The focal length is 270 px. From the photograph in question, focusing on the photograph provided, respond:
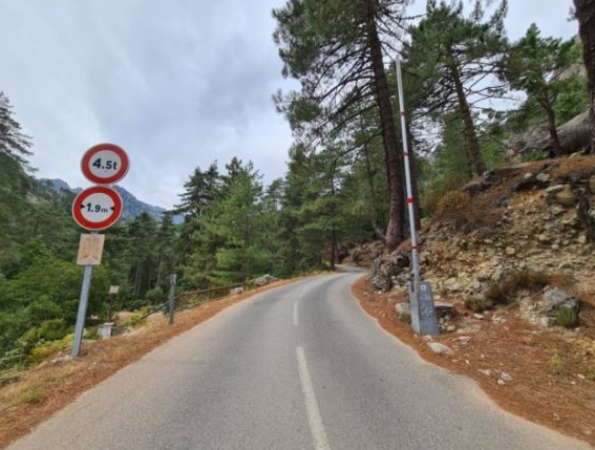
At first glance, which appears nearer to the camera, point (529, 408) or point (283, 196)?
point (529, 408)

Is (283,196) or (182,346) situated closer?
(182,346)

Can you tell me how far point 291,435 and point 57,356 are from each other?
5.09 m

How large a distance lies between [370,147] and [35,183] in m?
21.3

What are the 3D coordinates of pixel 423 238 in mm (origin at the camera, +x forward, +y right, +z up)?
(8810, 4205, -445)

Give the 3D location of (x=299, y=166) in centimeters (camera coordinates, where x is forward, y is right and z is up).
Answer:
(1282, 14, 283)

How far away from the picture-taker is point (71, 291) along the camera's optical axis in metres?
21.3

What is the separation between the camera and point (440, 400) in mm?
3015

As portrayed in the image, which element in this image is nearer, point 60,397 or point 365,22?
point 60,397

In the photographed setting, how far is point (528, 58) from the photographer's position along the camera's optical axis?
10466 mm

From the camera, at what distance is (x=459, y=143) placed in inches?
601

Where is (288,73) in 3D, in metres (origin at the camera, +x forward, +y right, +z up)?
(10.87, -0.35, 6.16)

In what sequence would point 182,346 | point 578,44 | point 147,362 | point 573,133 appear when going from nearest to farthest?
point 147,362 → point 182,346 → point 573,133 → point 578,44

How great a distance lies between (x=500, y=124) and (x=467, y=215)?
773 cm

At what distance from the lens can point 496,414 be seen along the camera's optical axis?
272 cm

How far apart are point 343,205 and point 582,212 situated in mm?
21617

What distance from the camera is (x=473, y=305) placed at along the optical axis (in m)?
5.50

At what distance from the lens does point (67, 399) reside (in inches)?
122

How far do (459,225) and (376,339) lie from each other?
469 centimetres

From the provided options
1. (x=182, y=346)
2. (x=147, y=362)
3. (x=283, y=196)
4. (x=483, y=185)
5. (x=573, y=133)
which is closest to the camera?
(x=147, y=362)

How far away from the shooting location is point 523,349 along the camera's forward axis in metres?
3.95

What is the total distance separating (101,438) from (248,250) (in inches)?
695

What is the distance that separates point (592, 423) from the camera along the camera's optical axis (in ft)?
8.20
